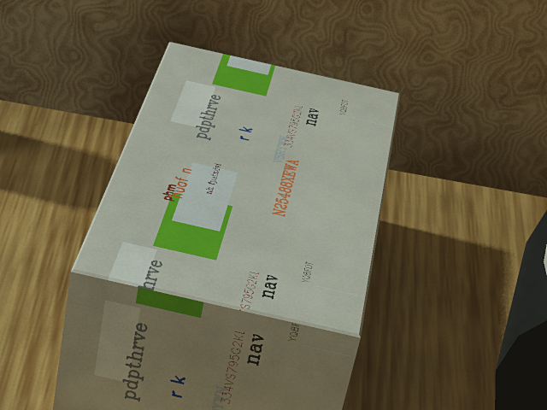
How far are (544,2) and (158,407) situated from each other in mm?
312

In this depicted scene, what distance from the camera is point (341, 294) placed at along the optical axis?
565 mm

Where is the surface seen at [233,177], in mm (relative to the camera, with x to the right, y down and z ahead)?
(-15, -10, 613)

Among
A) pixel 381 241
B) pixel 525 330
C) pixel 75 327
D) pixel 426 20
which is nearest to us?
pixel 525 330

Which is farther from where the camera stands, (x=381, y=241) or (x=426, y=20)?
(x=426, y=20)

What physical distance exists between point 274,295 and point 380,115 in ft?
0.447

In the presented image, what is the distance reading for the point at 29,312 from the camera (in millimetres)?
629

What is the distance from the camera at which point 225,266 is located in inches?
22.28

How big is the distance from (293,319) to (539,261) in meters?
0.108

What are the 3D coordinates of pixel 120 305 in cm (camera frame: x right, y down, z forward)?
(-5.1, 3.4, 55.5)

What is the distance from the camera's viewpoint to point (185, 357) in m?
0.563

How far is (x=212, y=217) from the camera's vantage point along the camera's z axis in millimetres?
589

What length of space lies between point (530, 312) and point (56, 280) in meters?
0.254

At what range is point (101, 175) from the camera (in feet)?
2.341

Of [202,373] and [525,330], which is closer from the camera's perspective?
[525,330]

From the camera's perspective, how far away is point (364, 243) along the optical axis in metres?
0.592

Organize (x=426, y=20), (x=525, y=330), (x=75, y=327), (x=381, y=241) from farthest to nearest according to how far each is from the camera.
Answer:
(x=426, y=20)
(x=381, y=241)
(x=75, y=327)
(x=525, y=330)

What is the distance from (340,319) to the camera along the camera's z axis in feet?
1.815

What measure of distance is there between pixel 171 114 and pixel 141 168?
0.138ft

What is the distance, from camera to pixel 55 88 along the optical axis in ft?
2.701

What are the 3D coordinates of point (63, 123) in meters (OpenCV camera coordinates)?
(-0.094, -0.037, 0.743)

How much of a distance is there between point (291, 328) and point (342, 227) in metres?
0.061

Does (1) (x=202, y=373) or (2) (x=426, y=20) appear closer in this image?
(1) (x=202, y=373)
